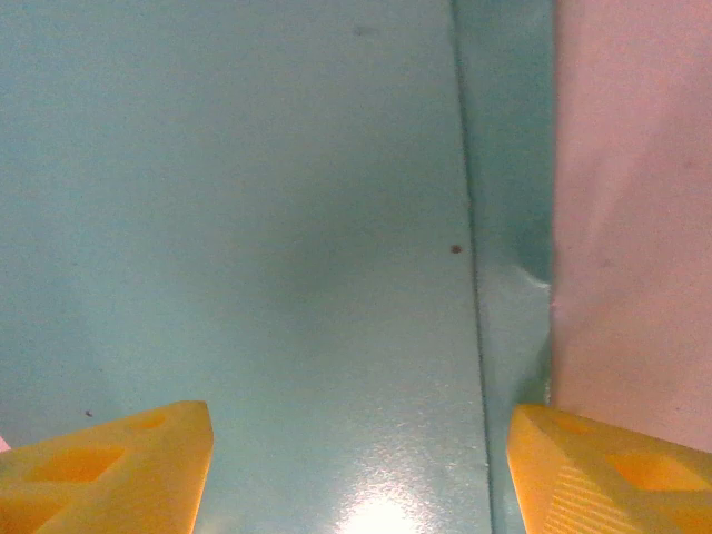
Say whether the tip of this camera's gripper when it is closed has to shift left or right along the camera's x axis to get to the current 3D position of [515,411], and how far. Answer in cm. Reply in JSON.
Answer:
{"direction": "right", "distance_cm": 3.2}

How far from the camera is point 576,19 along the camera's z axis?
0.180ft

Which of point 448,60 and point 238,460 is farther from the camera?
point 238,460

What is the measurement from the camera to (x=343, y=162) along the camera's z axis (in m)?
0.076

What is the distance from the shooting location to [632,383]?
78mm

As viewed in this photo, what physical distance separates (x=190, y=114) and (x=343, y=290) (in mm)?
46

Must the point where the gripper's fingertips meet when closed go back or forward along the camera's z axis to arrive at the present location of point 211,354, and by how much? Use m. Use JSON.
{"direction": "forward", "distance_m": 0.030}

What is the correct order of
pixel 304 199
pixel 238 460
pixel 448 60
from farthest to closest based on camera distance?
pixel 238 460 → pixel 304 199 → pixel 448 60

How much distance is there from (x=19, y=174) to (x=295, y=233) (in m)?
0.086

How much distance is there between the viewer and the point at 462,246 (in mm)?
78

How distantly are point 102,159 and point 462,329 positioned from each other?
8.9cm

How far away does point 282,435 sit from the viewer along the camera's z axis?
13.3 cm

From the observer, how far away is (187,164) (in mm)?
91

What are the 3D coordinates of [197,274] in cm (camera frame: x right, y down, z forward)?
(-3.9, 0.2, 10.8)

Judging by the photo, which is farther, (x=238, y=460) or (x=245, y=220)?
(x=238, y=460)

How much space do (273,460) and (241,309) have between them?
0.065 meters

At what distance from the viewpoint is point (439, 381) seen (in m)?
0.096

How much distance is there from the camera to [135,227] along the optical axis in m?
0.109

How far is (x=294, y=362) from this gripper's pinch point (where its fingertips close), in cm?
2.5

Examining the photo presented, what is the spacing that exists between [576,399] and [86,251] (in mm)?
129

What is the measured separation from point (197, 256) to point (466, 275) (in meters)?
0.063

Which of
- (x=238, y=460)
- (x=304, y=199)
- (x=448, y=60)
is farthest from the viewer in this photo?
(x=238, y=460)

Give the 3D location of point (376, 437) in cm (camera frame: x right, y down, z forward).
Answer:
(0.6, 4.5, 11.5)

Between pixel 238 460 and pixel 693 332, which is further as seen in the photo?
pixel 238 460

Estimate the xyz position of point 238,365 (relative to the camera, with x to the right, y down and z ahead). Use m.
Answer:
(-0.032, 0.027, 0.121)

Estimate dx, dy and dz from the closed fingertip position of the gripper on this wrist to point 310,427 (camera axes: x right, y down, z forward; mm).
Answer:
(-14, 12, 30)

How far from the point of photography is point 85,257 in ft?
0.407
